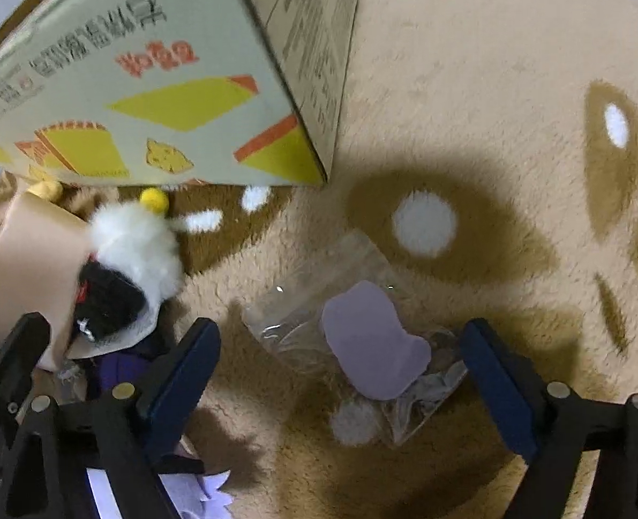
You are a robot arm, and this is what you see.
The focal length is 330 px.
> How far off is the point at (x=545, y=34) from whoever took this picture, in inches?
5.1
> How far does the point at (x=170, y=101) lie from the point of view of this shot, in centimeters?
8.2
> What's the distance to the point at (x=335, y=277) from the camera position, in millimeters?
132
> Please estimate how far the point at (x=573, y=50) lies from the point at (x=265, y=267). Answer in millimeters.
215
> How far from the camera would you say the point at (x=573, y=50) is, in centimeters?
12.3
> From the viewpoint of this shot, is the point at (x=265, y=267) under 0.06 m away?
no
